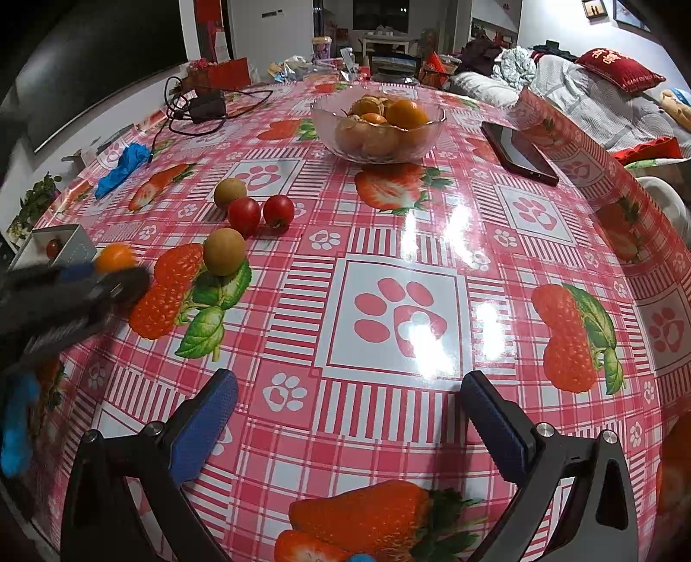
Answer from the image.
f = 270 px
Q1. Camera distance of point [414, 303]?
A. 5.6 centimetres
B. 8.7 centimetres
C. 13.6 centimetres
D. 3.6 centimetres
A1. C.

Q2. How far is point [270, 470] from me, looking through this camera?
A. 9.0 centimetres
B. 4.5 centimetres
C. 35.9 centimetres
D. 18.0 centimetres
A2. A.

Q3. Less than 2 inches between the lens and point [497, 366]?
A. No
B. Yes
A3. A.

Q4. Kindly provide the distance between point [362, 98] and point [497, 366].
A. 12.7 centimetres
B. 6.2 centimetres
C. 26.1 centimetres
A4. C.

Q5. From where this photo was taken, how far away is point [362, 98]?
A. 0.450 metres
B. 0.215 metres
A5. B.

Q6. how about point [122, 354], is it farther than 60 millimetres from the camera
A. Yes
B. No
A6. A.

